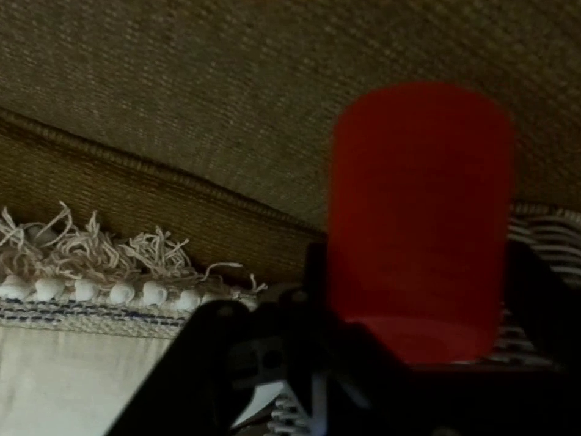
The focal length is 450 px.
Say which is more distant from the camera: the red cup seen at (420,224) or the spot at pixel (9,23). spot at pixel (9,23)
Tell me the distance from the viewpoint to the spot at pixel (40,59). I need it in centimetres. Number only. 18.1
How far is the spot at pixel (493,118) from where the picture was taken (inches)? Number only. 5.5
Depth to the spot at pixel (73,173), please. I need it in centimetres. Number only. 26.2
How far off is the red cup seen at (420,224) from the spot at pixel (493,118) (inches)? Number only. 1.8
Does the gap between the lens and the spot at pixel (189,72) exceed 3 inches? Yep.
